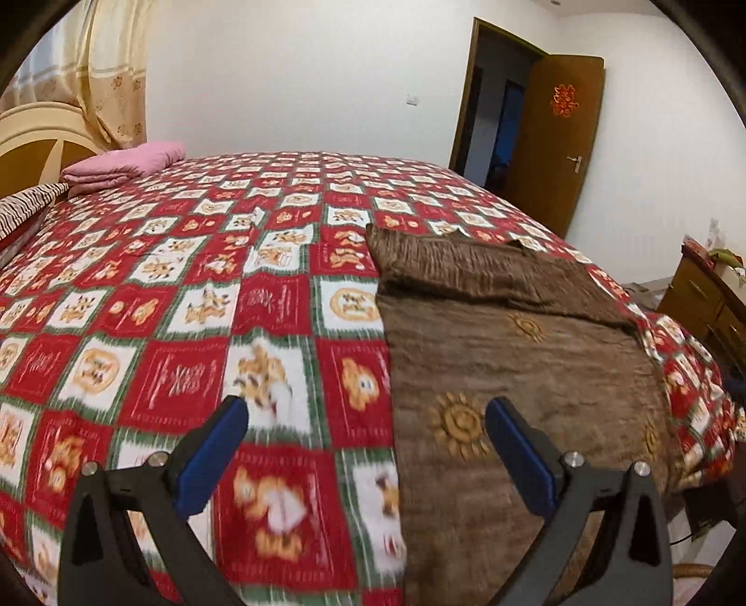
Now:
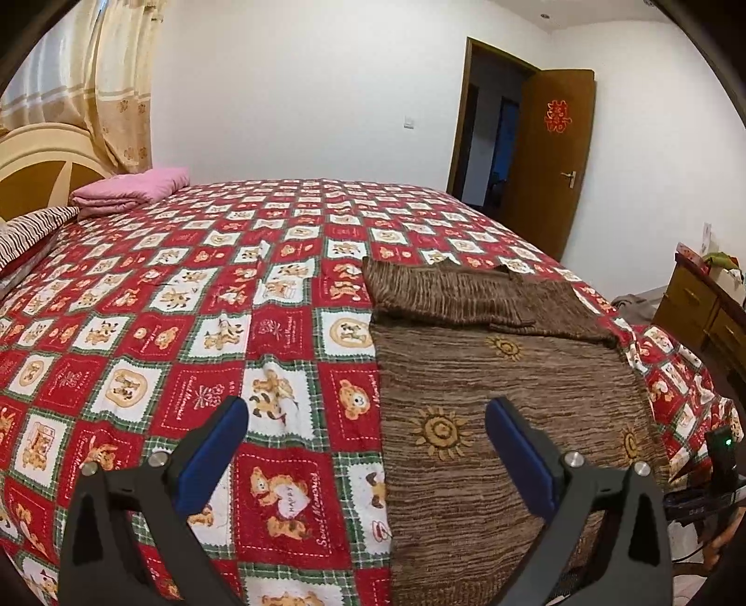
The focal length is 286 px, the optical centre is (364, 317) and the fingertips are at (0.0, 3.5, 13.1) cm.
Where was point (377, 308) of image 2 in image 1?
[385, 277]
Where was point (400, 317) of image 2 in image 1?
[410, 289]
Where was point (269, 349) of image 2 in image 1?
[258, 322]
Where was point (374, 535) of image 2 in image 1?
[386, 552]
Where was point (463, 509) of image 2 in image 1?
[489, 516]
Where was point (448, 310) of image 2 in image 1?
[463, 283]
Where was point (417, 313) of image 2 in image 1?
[430, 284]
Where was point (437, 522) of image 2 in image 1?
[459, 533]
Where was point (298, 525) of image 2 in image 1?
[293, 541]
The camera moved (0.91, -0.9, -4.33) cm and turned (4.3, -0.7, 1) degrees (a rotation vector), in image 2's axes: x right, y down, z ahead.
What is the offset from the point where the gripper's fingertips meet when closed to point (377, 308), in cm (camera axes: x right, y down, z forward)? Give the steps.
In image 1: (385, 277)
Lens distortion: small
Corrected for the turn = (385, 277) rotated by (-4.3, 0.7, -1) degrees = (388, 298)
Disparity in x = 388 - 377 = 11 px
Pixels from centre = 388 - 364 = 24 px
Depth = (focal length * move right - pixels from centre * move ahead) / disparity = (286 * 0.91 - 24 * (-4.33)) / 11 = (260.26 - (-103.92)) / 11 = 364.18 / 11 = 33.1 cm
Right of the camera = (x - centre x) * depth / focal length = (377 - 364) * 33.1 / 286 = 1.5 cm
Down from the camera = (y - centre y) * depth / focal length = (308 - 317) * 33.1 / 286 = -1.0 cm
Offset = (right, down, depth) - fingertips = (1.5, -1.0, 33.1) - (0.0, 3.5, 13.1) = (1.5, -4.5, 20.0) cm
Would the fingertips close on that exact spot? no
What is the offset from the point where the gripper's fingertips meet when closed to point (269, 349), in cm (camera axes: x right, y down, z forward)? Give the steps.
In image 1: (258, 322)
Lens distortion: small
Corrected for the turn = (258, 322) rotated by (-4.3, 0.7, -1) degrees = (262, 345)
Disparity in x = 262 - 269 = -7 px, too small to triangulate
Depth ~ 26.9 cm
Right of the camera ~ -9.3 cm
Down from the camera ~ 3.1 cm
Offset = (right, down, depth) - fingertips = (-9.3, 3.1, 26.9) - (0.0, 3.5, 13.1) = (-9.3, -0.4, 13.8) cm
Would the fingertips close on that exact spot? no
